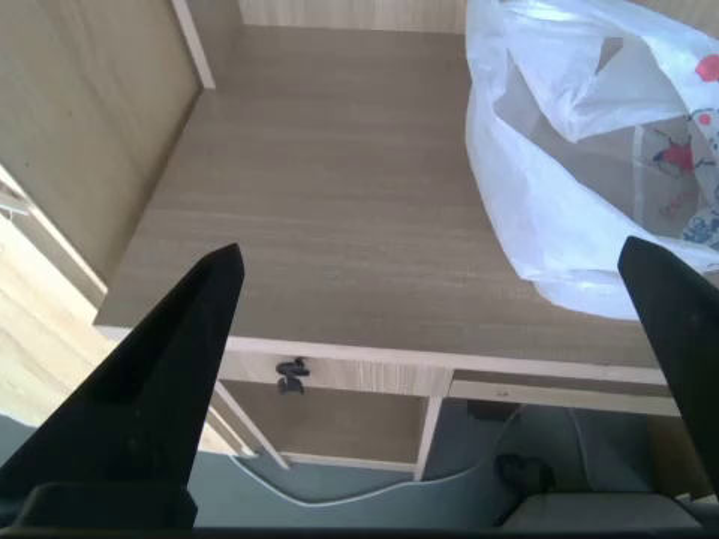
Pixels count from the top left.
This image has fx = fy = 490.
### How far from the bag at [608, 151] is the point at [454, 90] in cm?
19.4 cm

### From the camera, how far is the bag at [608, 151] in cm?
51.5 cm

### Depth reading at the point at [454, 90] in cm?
59.9 cm

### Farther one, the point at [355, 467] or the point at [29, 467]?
the point at [355, 467]

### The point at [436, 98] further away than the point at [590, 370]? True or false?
true

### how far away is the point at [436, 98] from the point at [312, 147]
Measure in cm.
16.7 cm

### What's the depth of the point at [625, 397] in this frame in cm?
48.7 cm

